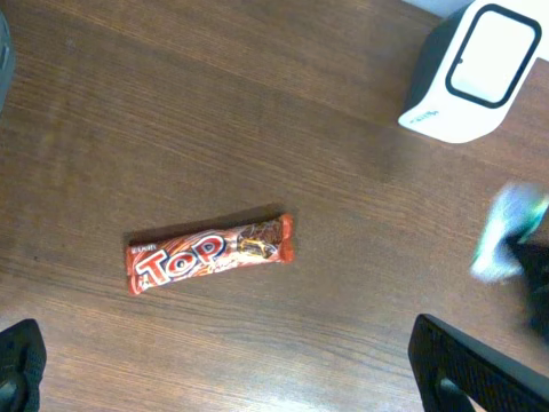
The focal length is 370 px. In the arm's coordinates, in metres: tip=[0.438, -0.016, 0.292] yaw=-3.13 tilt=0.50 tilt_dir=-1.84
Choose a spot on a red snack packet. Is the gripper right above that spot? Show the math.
Red snack packet: at (197, 255)
Where the gripper would land: (186, 246)
Offset right in the picture ≈ 0.012 m
Offset up in the picture ≈ -0.009 m
Picture right, in the arm's axes = (cos(yaw), sin(yaw)) = (cos(-3.13), sin(-3.13)) = (-1.000, -0.012)
Picture up, in the arm's axes = (-sin(yaw), cos(yaw)) = (0.012, -1.000)
Move = offset right * picture right + offset up * picture up = 0.012 * (-1.000, -0.012) + (-0.009) * (0.012, -1.000) = (-0.012, 0.009) m
New position = tip + move = (0.438, -0.016) + (-0.012, 0.009) = (0.426, -0.007) m
Length of the move = sqrt((-0.012)^2 + 0.009^2) = 0.015 m
Lined up (within 0.02 m)? 0.015 < 0.02, so yes
